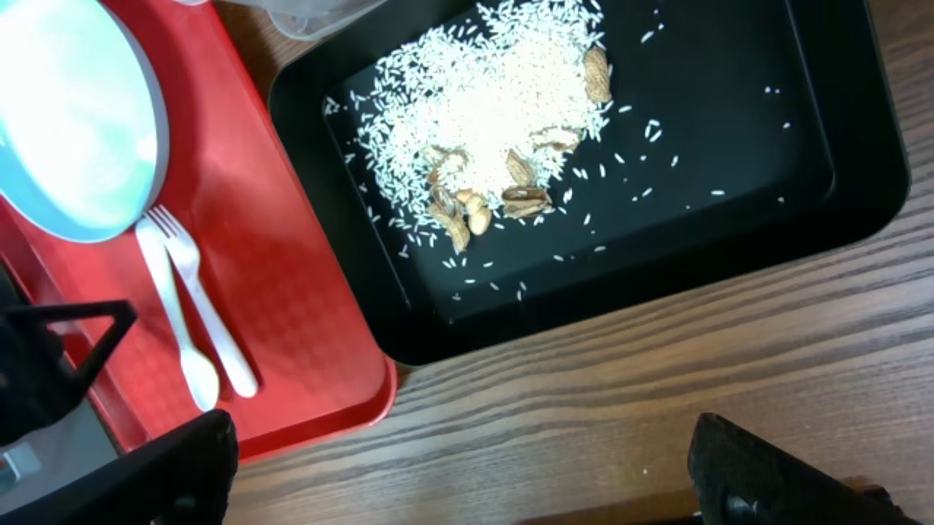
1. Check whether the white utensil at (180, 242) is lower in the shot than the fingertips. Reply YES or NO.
NO.
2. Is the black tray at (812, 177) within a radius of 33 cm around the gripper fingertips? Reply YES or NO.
YES.
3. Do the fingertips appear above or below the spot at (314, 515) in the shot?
Above.
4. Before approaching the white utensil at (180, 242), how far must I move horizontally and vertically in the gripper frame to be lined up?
Left 21.0 cm, then down 6.1 cm.
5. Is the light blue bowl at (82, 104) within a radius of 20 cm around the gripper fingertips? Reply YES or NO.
NO.
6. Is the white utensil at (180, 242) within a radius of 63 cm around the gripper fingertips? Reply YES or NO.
YES.
